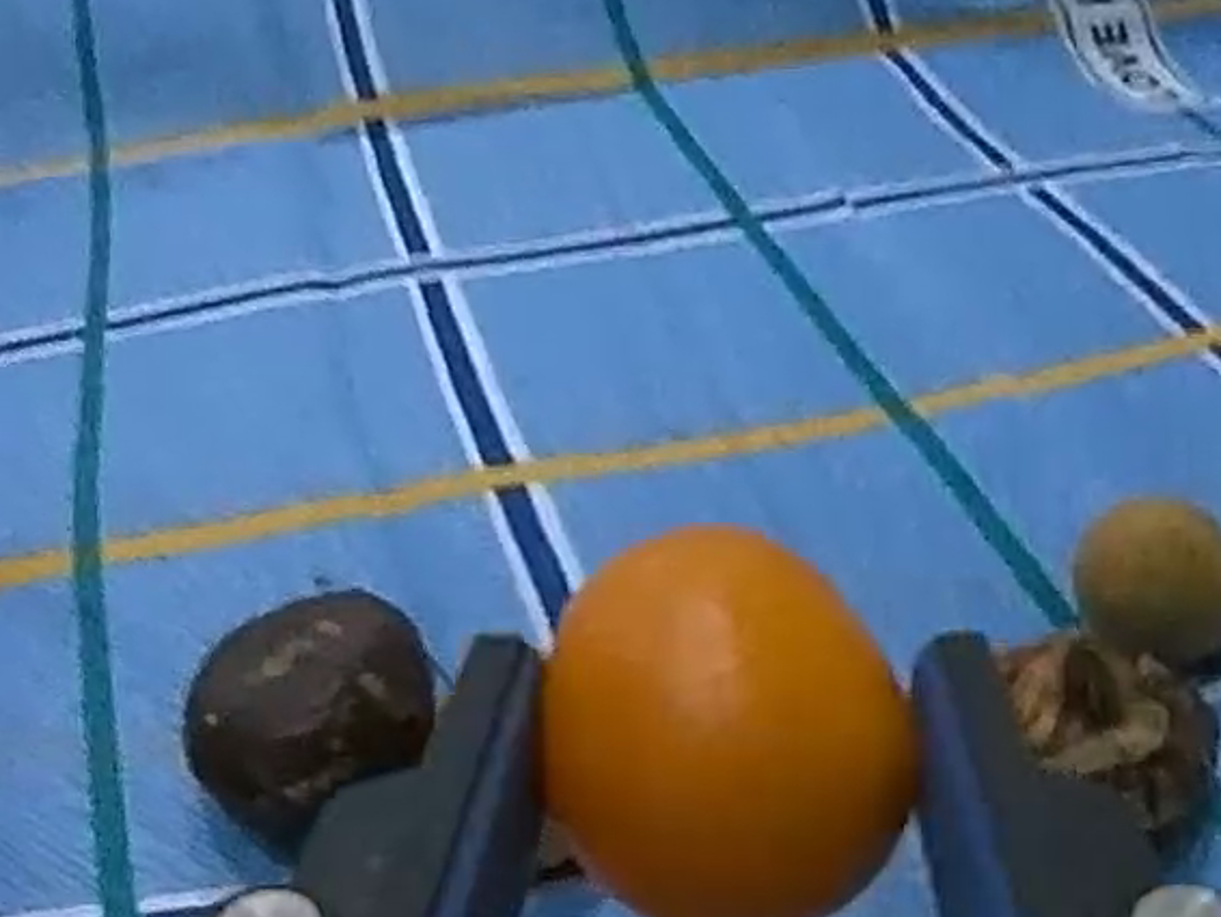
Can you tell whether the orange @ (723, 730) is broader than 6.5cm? no
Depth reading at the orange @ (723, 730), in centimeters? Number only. 10.5
